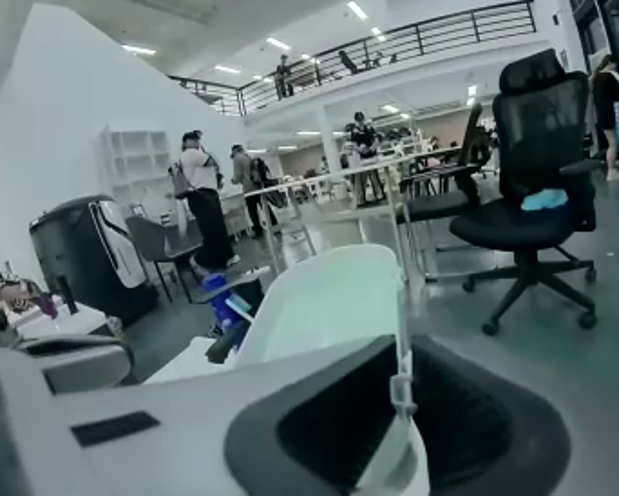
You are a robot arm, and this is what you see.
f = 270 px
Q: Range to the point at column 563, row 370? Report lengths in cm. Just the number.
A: 60.8
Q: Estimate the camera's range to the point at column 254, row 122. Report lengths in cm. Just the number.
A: 597.4
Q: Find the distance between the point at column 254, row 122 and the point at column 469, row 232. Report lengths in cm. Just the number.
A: 605.8
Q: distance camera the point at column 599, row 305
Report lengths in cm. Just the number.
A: 70.5
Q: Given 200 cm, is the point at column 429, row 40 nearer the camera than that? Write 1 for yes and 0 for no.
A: 0
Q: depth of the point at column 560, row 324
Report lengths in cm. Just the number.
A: 75.9
